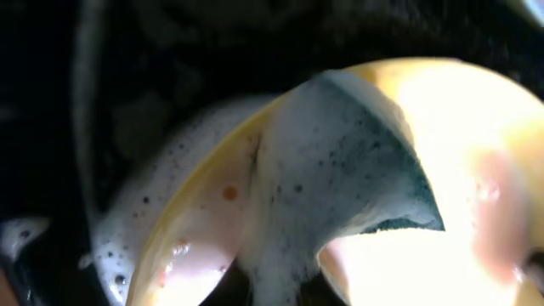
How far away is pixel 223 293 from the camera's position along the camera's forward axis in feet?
0.193

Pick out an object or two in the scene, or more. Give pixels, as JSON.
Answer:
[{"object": "soapy green sponge", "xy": [341, 170]}, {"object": "yellow plate", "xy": [484, 119]}]

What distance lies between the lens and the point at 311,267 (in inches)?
2.74

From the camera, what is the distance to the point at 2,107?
0.082m

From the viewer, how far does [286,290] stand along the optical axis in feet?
0.211

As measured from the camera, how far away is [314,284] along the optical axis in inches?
2.46

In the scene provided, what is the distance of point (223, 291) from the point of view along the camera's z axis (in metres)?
0.059
